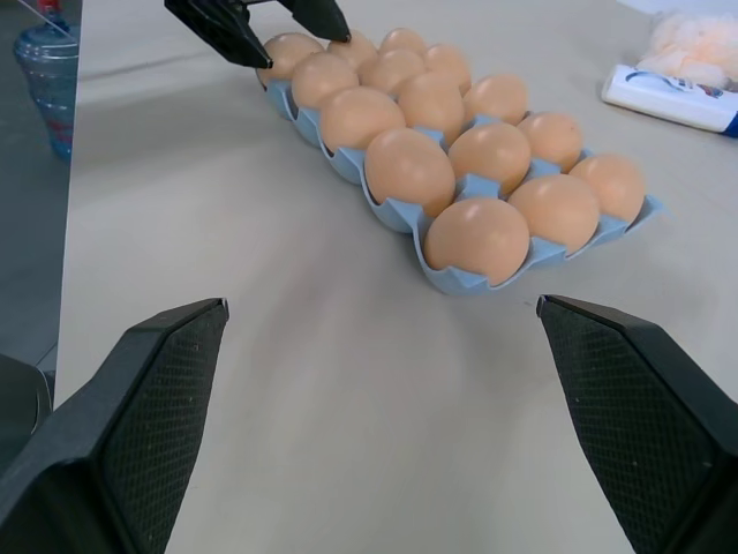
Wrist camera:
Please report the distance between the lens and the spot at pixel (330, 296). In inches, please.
Around 8.3 inches.

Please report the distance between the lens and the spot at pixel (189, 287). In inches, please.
Around 8.0 inches.

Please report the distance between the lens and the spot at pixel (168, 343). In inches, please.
Around 2.9 inches.

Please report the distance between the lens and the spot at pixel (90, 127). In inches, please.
Around 11.1 inches.

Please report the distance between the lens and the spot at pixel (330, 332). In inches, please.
Around 7.7 inches.

